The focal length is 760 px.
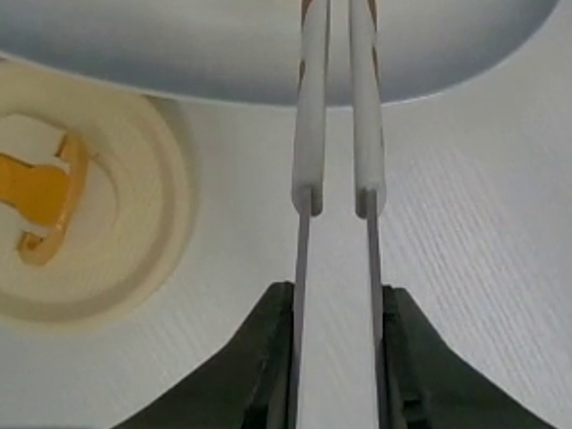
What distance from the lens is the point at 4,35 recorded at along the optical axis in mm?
302

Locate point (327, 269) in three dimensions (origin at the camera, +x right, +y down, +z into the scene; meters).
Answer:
(0.019, 0.024, 0.335)

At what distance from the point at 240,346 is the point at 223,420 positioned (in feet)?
0.09

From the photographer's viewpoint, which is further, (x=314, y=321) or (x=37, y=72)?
(x=314, y=321)

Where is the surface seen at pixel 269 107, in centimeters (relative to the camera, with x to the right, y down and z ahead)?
(-0.6, -4.1, 29.2)

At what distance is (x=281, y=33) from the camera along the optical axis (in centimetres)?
31.8

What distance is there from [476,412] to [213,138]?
0.853 ft

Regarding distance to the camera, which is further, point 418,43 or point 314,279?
point 314,279

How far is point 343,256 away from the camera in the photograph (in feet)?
1.09

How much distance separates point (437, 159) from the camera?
1.077 ft

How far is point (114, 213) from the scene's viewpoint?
0.32m

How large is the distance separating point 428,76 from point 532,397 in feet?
0.51

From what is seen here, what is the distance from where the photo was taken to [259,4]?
319 millimetres

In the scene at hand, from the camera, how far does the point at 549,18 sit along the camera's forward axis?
28.9 cm

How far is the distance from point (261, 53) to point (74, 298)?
13.0 centimetres

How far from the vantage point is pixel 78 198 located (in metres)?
0.32

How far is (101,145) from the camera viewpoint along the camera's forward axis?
0.32 meters

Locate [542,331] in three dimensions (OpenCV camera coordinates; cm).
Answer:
(11.6, 5.3, 33.3)

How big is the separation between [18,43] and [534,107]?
215 mm

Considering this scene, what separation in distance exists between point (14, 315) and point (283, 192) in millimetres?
123
